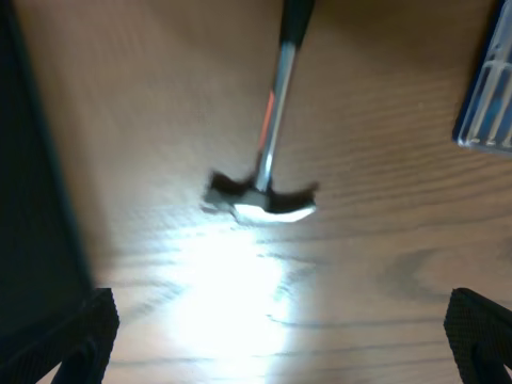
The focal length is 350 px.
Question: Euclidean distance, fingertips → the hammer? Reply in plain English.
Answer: The hammer is 12.5 cm away.

